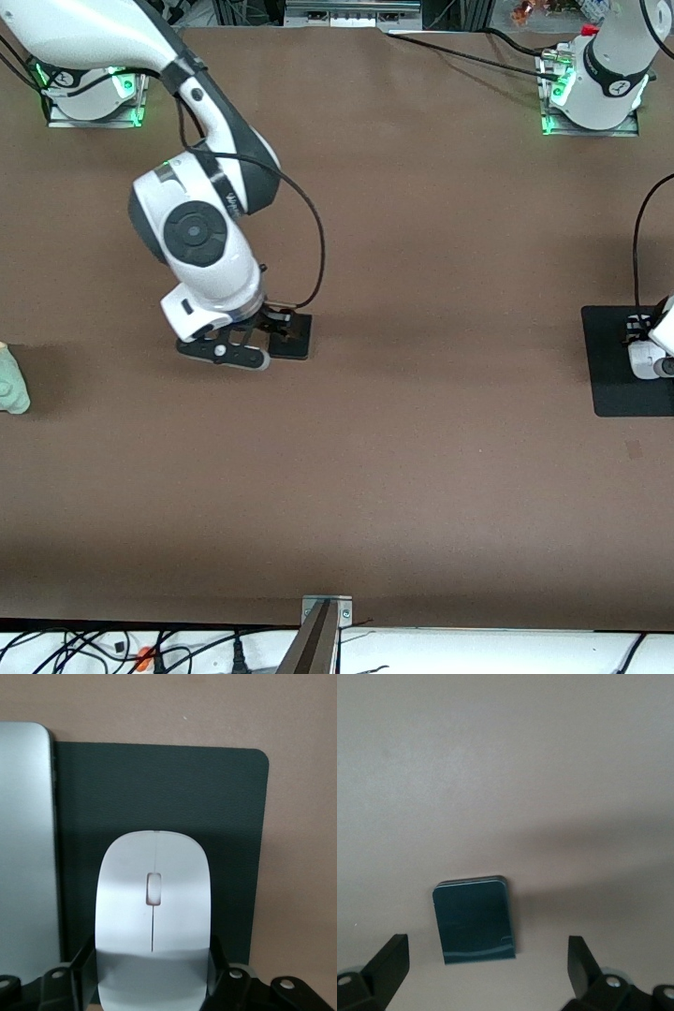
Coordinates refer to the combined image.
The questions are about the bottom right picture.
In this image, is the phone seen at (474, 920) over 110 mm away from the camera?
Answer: Yes
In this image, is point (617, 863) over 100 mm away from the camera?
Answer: Yes
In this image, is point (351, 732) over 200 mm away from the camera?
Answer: Yes
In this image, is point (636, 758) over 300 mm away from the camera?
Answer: No
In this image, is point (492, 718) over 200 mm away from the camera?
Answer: Yes
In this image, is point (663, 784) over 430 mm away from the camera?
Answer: No
